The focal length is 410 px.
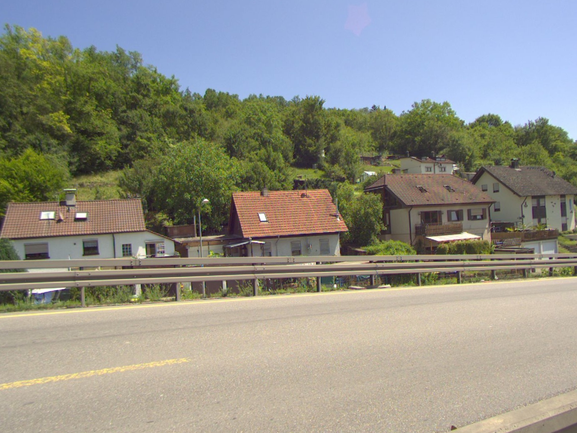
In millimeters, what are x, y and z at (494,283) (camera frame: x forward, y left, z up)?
(12675, -6220, -1968)

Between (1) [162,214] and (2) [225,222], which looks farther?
(2) [225,222]

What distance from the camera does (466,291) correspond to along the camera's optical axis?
35.3 feet

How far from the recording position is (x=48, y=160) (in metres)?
43.5

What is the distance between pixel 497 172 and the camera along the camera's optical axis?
6350cm

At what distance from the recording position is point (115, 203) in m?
37.0

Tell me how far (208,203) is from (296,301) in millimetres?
37924

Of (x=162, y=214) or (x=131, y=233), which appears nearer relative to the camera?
(x=131, y=233)

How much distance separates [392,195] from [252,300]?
39619mm

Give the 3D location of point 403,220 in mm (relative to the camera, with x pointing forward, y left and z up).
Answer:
(44270, -12139, -434)

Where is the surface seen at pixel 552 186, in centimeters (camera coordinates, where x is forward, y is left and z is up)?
(6411, -3986, 425)

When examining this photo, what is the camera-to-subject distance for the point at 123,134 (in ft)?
225

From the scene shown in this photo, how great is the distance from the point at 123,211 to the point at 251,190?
42.0 feet

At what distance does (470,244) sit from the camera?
42122 mm

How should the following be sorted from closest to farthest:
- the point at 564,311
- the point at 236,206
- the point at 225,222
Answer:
the point at 564,311
the point at 236,206
the point at 225,222

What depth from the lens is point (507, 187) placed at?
62.3 metres

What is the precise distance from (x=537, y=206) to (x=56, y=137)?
2894 inches

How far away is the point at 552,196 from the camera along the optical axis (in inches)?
2538

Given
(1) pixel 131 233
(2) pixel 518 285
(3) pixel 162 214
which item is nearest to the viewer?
(2) pixel 518 285

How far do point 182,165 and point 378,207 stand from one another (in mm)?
22174

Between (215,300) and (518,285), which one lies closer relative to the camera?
(215,300)

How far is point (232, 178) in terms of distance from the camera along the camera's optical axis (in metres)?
48.2

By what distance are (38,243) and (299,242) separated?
22.8m
